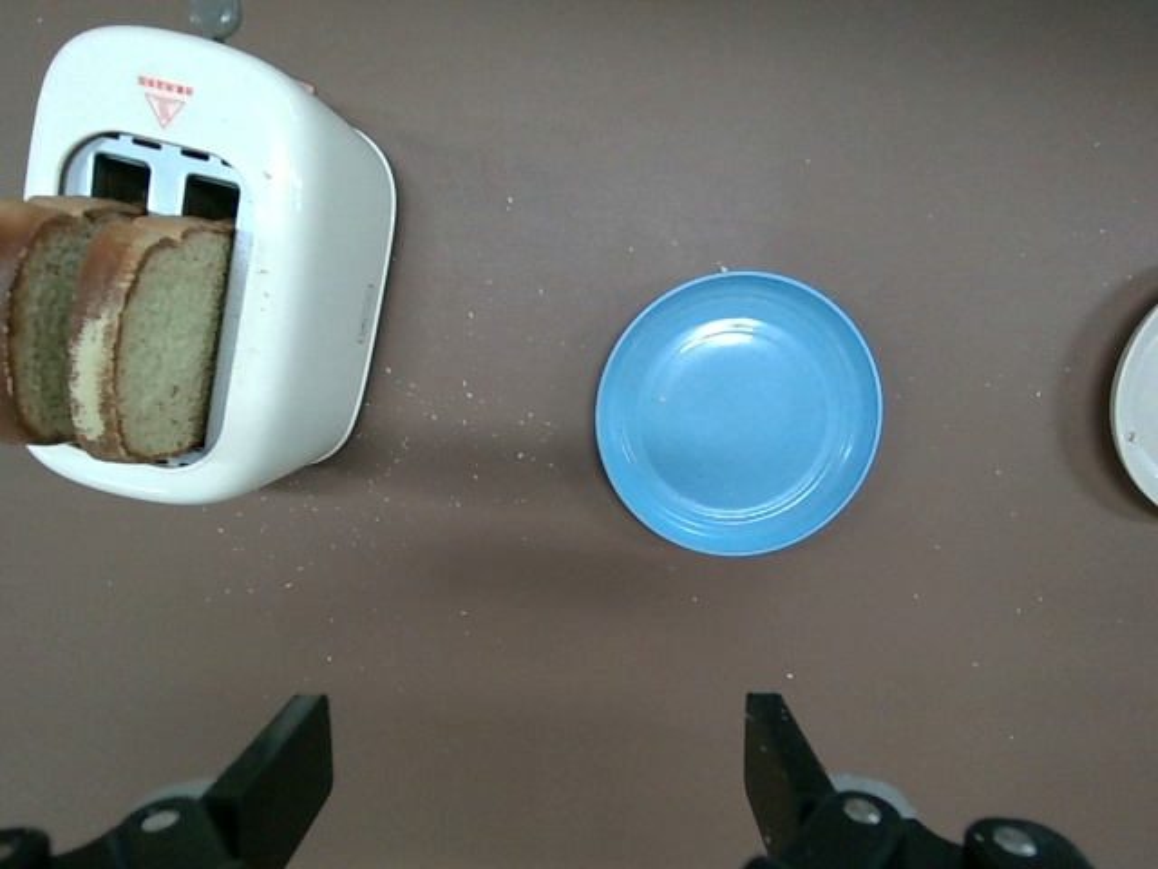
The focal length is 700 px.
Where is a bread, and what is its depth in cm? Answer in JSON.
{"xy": [127, 328], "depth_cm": 26.7}
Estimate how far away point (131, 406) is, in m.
0.28
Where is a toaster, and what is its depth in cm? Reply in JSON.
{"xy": [297, 218], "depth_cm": 32.7}
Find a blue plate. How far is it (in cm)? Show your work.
Location: (739, 411)
Edge pixels: (596, 413), (882, 413)
Apparent size = 882 - 596 = 286 px
True size ~ 19.9 cm
Depth = focal length * true size / apparent size = 700 * 19.9 / 286 = 48.7 cm
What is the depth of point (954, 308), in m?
0.50
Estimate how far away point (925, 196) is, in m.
0.49
